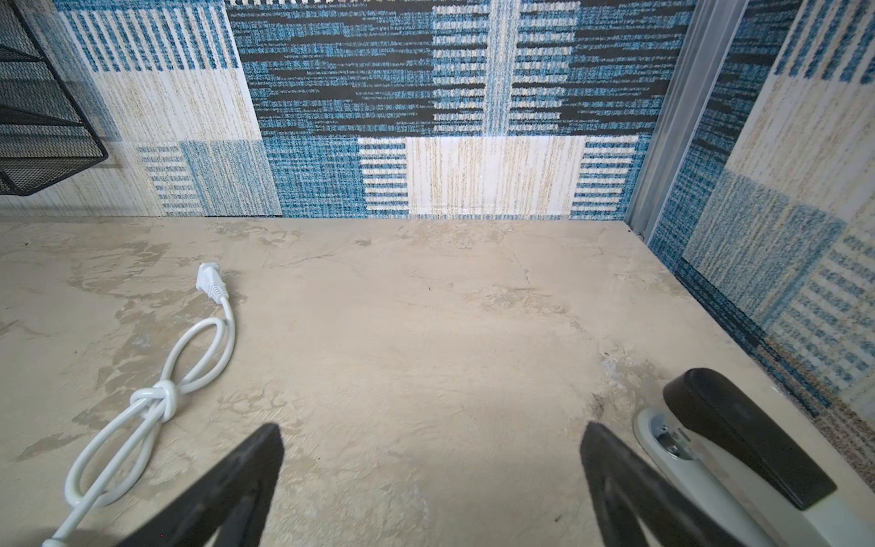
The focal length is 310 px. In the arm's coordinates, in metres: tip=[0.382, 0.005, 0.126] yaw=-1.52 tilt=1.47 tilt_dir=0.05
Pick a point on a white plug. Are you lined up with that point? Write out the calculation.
White plug: at (211, 279)
Going straight down, the gripper lands: below the picture
Gap right in the picture ≈ -0.228 m
Gap up in the picture ≈ 0.215 m
Picture right, in the arm's axes = (cos(yaw), sin(yaw)) = (cos(-1.52), sin(-1.52)) = (0.051, -0.999)
Picture up, in the arm's axes = (-sin(yaw), cos(yaw)) = (0.999, 0.051)
Move = gap right × picture right + gap up × picture up = -0.228 × (0.051, -0.999) + 0.215 × (0.999, 0.051) = (0.203, 0.239) m
New position = tip + move = (0.382, 0.005) + (0.203, 0.239) = (0.585, 0.244) m
Distance to move = √(0.203² + 0.239²) = 0.314 m
Lined up (within 0.02 m)? 0.314 ≥ 0.02, so no
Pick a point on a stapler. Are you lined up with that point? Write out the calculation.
Stapler: at (738, 455)
Going straight down, the gripper lands: below the picture
Gap right in the picture ≈ 0.155 m
Gap up in the picture ≈ 0.029 m
Picture right, in the arm's axes = (cos(yaw), sin(yaw)) = (cos(-1.52), sin(-1.52)) = (0.051, -0.999)
Picture up, in the arm's axes = (-sin(yaw), cos(yaw)) = (0.999, 0.051)
Move = gap right × picture right + gap up × picture up = 0.155 × (0.051, -0.999) + 0.029 × (0.999, 0.051) = (0.037, -0.153) m
New position = tip + move = (0.382, 0.005) + (0.037, -0.153) = (0.419, -0.148) m
Distance to move = √(0.037² + (-0.153)²) = 0.157 m
Lined up (within 0.02 m)? 0.157 ≥ 0.02, so no
